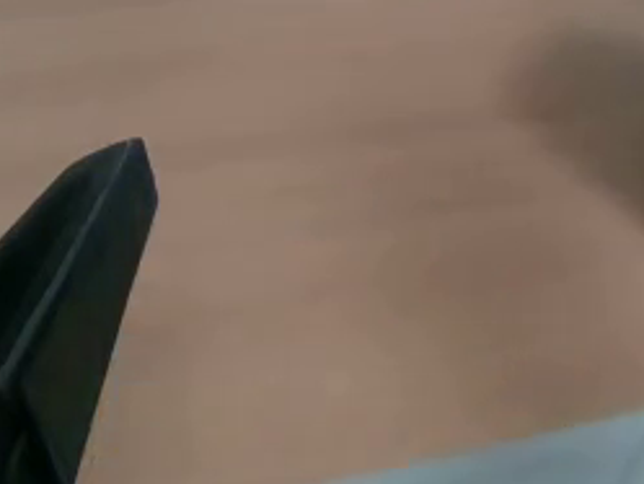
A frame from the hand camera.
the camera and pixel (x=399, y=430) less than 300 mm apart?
no
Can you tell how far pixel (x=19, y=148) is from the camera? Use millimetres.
It's roughly 592 mm from the lens.
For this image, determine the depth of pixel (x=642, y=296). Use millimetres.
The depth is 507 mm.
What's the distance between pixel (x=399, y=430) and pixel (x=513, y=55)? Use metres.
My estimate is 0.337 m.
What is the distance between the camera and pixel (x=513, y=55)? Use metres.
Roughly 0.653 m from the viewpoint.
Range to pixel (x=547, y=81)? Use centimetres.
63.3 cm from the camera.
